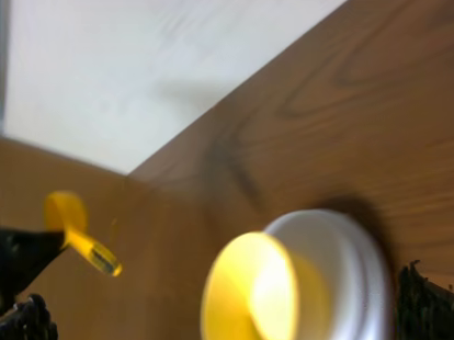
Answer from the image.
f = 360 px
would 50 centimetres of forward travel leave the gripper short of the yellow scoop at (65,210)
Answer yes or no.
No

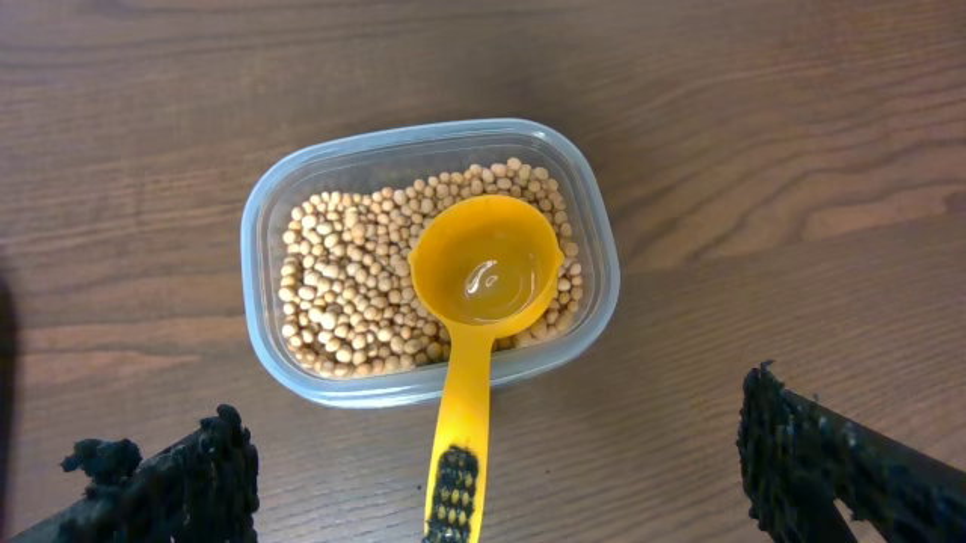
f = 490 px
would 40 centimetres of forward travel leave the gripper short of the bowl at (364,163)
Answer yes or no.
No

